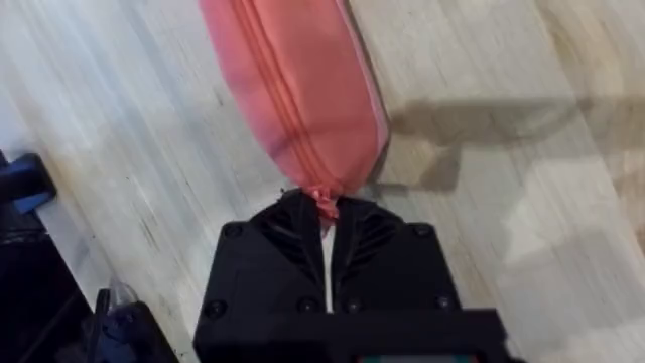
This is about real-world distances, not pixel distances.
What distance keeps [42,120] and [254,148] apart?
21.1 cm

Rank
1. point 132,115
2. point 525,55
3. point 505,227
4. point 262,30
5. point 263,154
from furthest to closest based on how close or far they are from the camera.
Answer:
point 132,115
point 263,154
point 505,227
point 525,55
point 262,30

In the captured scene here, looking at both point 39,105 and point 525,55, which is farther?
point 39,105

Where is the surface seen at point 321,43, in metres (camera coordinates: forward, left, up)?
(0.201, 0.003, 0.072)

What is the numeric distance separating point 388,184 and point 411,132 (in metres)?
0.039

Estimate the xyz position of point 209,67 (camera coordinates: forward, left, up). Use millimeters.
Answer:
(277, 88, 82)

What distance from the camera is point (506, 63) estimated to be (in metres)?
0.222

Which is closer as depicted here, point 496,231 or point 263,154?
point 496,231

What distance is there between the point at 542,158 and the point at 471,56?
0.077 m

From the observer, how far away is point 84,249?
35.5 cm

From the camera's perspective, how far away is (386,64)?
241 mm

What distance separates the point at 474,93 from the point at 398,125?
0.050 meters

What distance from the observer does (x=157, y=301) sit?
0.344 meters

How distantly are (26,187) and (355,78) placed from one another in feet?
1.066

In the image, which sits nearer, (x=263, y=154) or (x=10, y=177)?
(x=263, y=154)

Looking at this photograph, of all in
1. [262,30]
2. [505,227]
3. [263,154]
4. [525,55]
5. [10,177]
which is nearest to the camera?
[262,30]

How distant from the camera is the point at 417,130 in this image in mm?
245

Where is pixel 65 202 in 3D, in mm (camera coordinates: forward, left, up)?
(348, 248, -24)

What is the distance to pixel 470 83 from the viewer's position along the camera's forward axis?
0.230 metres

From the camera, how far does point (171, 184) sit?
12.19 inches

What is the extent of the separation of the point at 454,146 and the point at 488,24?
7.5 cm

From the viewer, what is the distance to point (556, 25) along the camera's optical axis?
21.0cm

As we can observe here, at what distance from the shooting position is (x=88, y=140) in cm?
32.4
